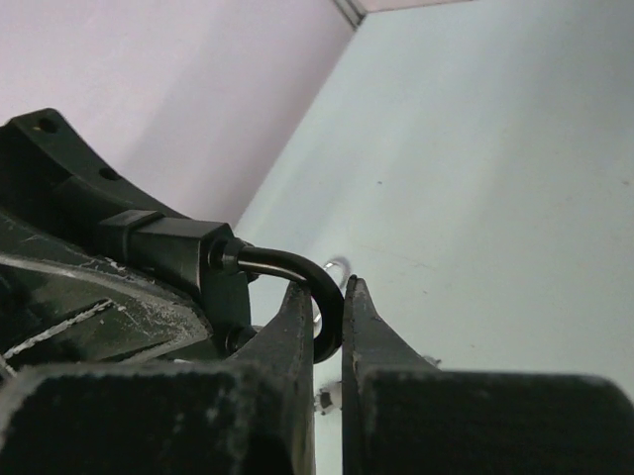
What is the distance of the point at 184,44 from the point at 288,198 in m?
0.29

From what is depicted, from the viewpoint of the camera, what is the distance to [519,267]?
40.4 centimetres

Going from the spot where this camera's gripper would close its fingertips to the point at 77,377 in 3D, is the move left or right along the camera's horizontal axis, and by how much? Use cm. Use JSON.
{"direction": "left", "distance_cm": 2.4}

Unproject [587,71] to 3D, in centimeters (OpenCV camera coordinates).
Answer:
(29.4, -18.0, 45.0)

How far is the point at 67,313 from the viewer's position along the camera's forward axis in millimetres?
150

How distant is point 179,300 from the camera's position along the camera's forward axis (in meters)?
0.13

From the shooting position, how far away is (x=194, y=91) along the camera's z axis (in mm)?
709

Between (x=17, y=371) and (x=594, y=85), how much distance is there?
532 mm

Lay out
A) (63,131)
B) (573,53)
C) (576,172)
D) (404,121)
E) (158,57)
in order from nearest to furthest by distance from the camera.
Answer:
1. (63,131)
2. (576,172)
3. (573,53)
4. (404,121)
5. (158,57)

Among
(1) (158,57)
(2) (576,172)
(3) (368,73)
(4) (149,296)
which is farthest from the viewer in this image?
(3) (368,73)

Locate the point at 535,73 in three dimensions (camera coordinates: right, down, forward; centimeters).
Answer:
(25.8, -19.4, 49.2)

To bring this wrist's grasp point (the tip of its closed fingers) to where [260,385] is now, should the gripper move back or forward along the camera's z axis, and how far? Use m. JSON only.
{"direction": "back", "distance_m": 0.115}

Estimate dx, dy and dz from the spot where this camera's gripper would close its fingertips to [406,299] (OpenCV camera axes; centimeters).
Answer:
(9.5, 5.1, 32.0)

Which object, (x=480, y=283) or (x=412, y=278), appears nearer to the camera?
(x=480, y=283)

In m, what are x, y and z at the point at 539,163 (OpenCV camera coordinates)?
(0.234, -0.078, 0.439)

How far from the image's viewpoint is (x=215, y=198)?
783 mm

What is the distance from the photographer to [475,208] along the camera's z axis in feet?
1.52

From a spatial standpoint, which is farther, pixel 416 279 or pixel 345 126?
pixel 345 126

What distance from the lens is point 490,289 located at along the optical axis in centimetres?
41.3

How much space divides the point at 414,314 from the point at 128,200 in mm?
343

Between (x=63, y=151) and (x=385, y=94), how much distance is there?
1.788ft

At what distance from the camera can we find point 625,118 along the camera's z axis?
0.40m

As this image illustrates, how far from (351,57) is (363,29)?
0.220 feet

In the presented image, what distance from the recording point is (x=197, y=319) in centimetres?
13.3

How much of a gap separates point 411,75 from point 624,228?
0.38 m

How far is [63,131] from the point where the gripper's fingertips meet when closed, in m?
0.14
